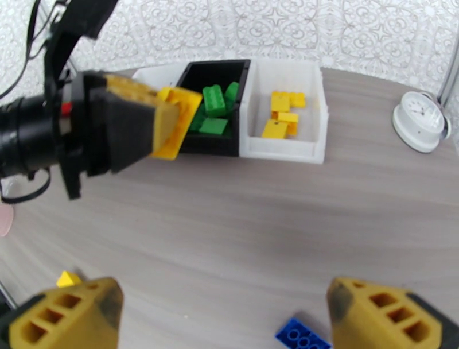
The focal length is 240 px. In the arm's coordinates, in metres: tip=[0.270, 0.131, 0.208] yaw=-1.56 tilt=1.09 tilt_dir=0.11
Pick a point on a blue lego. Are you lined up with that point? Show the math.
Blue lego: at (295, 336)
Spot straight below the gripper: (260, 309)
Error right in the picture ~ 0.040 m
Error up in the picture ~ -0.038 m
Picture right, in the arm's axes = (cos(yaw), sin(yaw)) = (cos(-1.56), sin(-1.56)) = (0.011, -1.000)
Picture up, in the arm's axes = (-sin(yaw), cos(yaw)) = (1.000, 0.011)
Move = error right * picture right + error up * picture up = 0.040 * (0.011, -1.000) + (-0.038) * (1.000, 0.011) = (-0.038, -0.040) m
Goal = tip + move = (0.270, 0.131) + (-0.038, -0.040) = (0.232, 0.091) m
Distance to move = sqrt((-0.038)**2 + (-0.040)**2) = 0.055 m
Lined up (within 0.02 m)? 0.055 >= 0.02, so no
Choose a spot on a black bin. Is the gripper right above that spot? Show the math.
Black bin: at (199, 75)
Spot straight below the gripper: (260, 309)
Error right in the picture ~ -0.080 m
Error up in the picture ~ 0.389 m
Picture right, in the arm's axes = (cos(yaw), sin(yaw)) = (cos(-1.56), sin(-1.56)) = (0.011, -1.000)
Picture up, in the arm's axes = (-sin(yaw), cos(yaw)) = (1.000, 0.011)
Move = error right * picture right + error up * picture up = -0.080 * (0.011, -1.000) + 0.389 * (1.000, 0.011) = (0.388, 0.084) m
Goal = tip + move = (0.270, 0.131) + (0.388, 0.084) = (0.658, 0.215) m
Distance to move = sqrt(0.388**2 + 0.084**2) = 0.397 m
Lined up (within 0.02 m)? 0.397 >= 0.02, so no
